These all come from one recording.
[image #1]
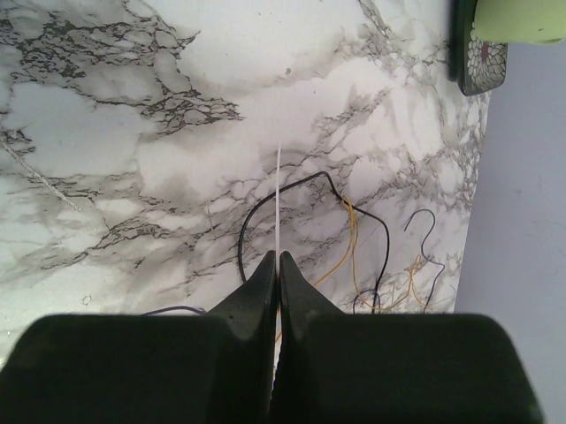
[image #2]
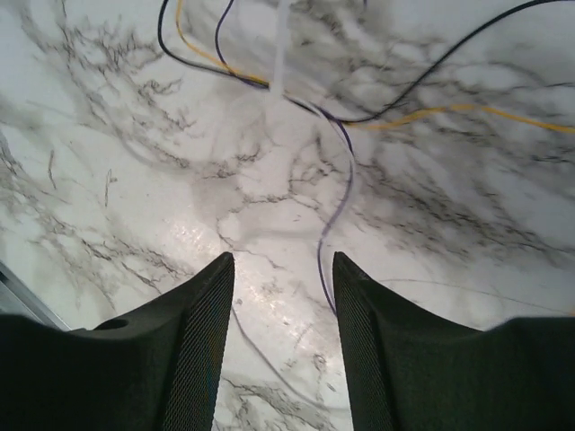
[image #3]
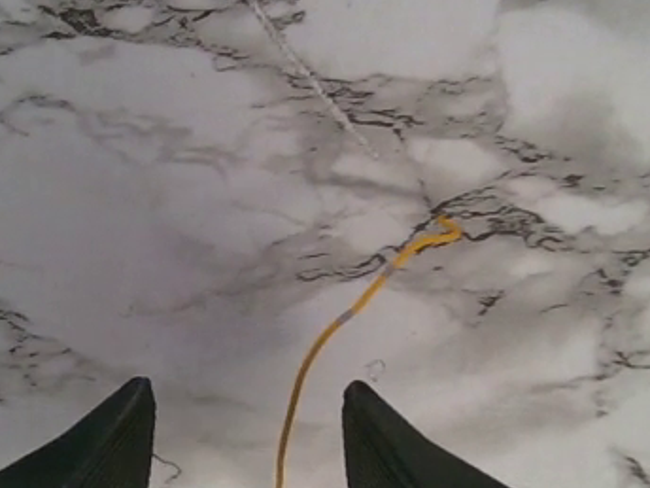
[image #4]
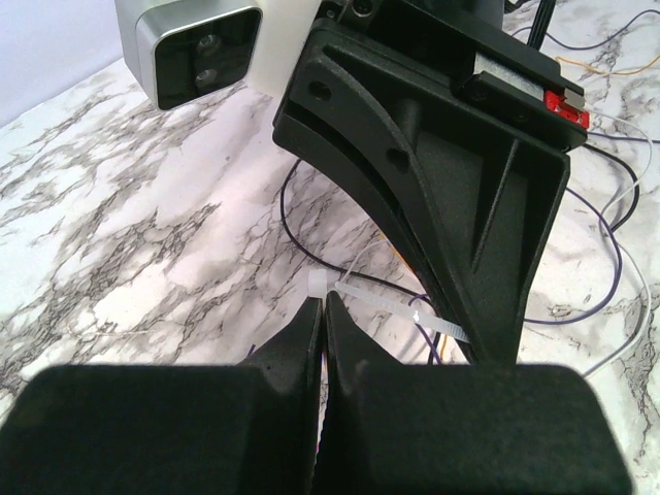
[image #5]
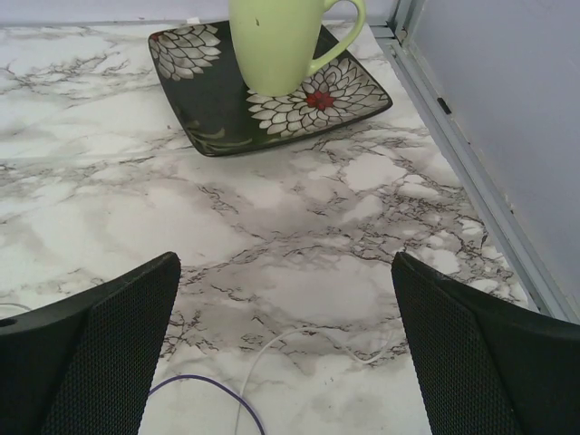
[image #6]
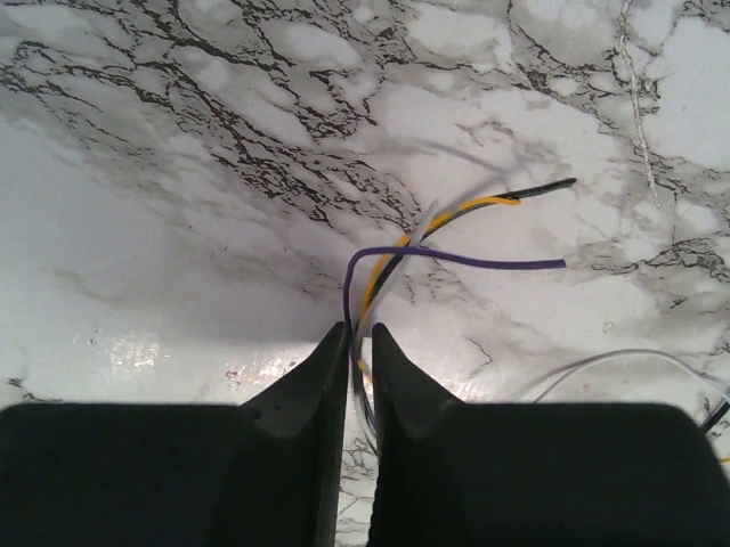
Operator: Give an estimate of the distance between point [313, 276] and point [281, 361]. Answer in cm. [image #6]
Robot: about 3.2 centimetres
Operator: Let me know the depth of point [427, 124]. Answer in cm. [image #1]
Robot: about 44.5 centimetres
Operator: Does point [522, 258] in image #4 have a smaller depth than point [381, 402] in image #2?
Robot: no
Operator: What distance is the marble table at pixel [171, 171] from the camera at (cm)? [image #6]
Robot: about 12.4 centimetres
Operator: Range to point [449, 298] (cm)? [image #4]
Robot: about 13.8 centimetres
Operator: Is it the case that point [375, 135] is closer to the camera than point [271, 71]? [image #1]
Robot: no
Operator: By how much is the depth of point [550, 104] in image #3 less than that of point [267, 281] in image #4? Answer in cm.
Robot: 10.5 centimetres
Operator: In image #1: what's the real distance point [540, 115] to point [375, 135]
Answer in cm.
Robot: about 47.7 centimetres
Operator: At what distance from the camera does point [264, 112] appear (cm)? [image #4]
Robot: about 40.5 centimetres
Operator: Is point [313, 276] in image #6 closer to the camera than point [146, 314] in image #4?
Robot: yes
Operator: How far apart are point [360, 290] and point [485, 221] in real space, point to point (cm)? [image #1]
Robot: about 46.1 centimetres
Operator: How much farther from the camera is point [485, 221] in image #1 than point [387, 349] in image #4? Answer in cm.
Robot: 46.2 centimetres
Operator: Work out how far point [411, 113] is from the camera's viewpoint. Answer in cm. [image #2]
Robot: about 21.7 centimetres
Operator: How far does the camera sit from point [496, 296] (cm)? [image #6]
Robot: about 16.1 centimetres
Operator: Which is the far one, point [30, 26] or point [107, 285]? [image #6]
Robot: point [107, 285]
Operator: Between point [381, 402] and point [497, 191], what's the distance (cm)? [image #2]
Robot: about 18.2 centimetres
